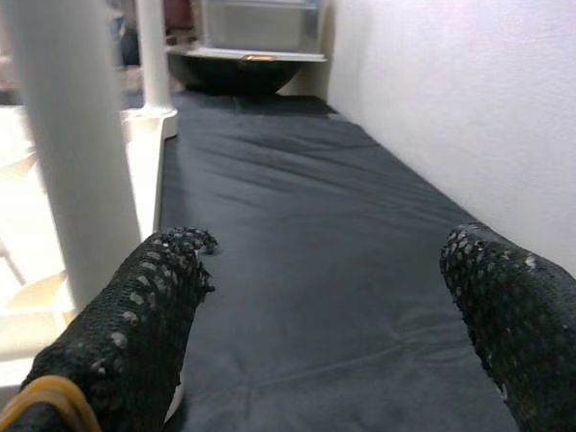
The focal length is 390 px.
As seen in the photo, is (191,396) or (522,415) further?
(191,396)

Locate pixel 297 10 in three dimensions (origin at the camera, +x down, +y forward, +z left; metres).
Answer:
(-0.452, 0.860, -0.019)

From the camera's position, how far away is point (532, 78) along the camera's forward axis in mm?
440

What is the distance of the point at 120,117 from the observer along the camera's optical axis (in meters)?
0.17

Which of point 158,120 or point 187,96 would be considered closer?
point 158,120

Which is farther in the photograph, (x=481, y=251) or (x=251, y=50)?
(x=251, y=50)

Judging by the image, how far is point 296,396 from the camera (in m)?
0.24

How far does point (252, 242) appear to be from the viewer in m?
0.39

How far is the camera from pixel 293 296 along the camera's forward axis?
0.32 metres

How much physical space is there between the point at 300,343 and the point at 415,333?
0.09m

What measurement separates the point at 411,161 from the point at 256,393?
50.8 cm

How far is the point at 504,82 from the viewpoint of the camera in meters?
0.47

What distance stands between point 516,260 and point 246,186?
17.13 inches

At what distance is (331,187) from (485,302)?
44.3cm

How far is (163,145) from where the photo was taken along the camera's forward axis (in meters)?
0.60

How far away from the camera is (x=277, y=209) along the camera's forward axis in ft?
1.48

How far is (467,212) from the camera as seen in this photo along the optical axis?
49.8 cm

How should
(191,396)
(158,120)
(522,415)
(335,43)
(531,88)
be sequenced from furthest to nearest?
(335,43), (158,120), (531,88), (191,396), (522,415)

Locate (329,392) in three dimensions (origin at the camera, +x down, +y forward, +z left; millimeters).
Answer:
(108, 241, -25)

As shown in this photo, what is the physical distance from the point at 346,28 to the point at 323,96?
0.513 feet

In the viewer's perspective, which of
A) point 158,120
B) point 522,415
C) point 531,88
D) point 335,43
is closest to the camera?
point 522,415

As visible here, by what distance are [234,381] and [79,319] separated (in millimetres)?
196

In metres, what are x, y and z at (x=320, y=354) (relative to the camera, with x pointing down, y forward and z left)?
(0.094, 0.268, -0.022)
